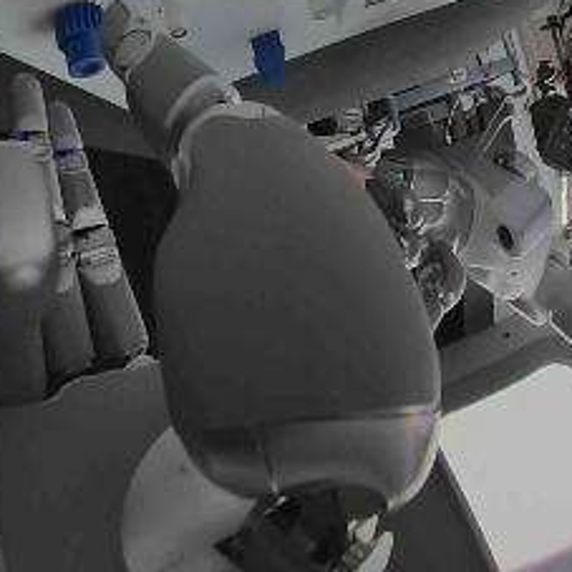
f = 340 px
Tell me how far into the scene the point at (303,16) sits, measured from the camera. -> approx. 17.6 centimetres
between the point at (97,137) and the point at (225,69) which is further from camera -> the point at (97,137)
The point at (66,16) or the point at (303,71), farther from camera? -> the point at (303,71)
